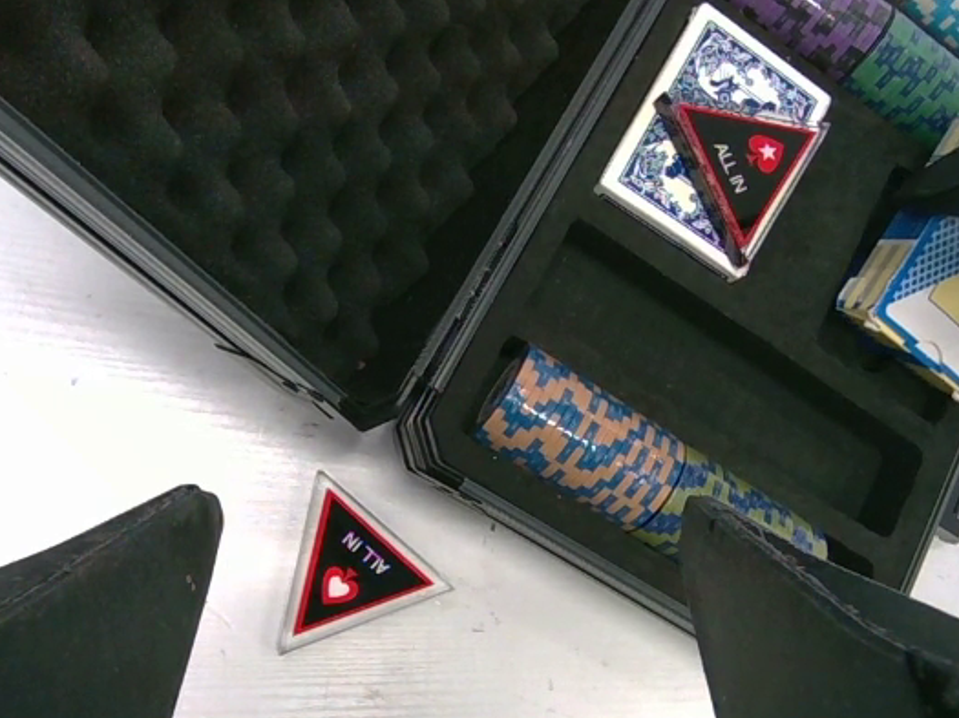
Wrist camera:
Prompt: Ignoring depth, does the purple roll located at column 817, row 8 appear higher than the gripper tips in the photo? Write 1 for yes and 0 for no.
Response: 1.

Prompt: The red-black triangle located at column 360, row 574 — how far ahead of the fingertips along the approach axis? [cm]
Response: 6.6 centimeters.

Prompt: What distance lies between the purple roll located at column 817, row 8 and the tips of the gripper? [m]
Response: 0.278 meters.

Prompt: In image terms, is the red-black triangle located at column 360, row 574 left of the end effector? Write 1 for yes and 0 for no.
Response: 1

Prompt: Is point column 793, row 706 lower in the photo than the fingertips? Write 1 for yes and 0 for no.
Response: 1.

